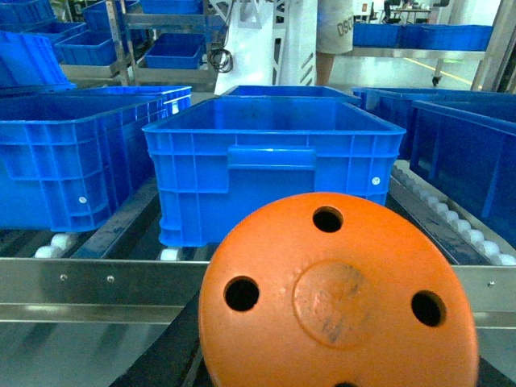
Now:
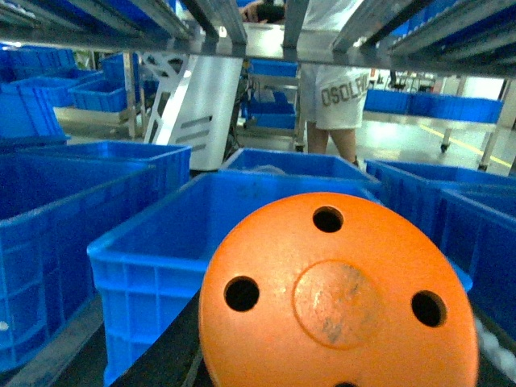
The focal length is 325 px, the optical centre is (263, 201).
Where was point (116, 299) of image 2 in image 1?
[165, 162]
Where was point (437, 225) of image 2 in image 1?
[410, 131]
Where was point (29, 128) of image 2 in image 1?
[38, 76]
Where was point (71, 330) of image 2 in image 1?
[126, 209]
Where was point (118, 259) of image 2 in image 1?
[165, 131]
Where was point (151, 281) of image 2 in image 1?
[189, 146]
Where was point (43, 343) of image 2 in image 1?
[108, 218]
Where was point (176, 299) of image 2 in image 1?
[207, 158]
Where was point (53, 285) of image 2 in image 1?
[108, 176]
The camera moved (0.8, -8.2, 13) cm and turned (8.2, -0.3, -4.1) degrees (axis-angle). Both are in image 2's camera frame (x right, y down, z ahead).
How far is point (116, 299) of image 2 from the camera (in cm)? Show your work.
Same point in image 1: (165, 162)
Lens distortion: small
Corrected for the turn = (165, 162) rotated by (-8.2, 0.3, 4.1) degrees = (169, 202)
Disparity in y = 202 - 299 = -97 px
Pixels from centre = 202 - 201 = 1 px
Depth = (focal length * move down - pixels from centre * move ahead) / disparity = (325 * (-8.2) - 1 * 13) / (-97) = (-2665 - 13) / (-97) = -2678 / (-97) = 27.6 cm
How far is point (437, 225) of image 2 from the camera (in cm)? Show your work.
Same point in image 1: (410, 131)
Lens distortion: small
Corrected for the turn = (410, 131) rotated by (-8.2, 0.3, 4.1) degrees = (412, 189)
Disparity in y = 189 - 225 = -36 px
Pixels from centre = 189 - 201 = -12 px
Depth = (focal length * move down - pixels from centre * move ahead) / disparity = (325 * (-8.2) - (-12) * 13) / (-36) = (-2665 - (-156)) / (-36) = -2509 / (-36) = 69.7 cm
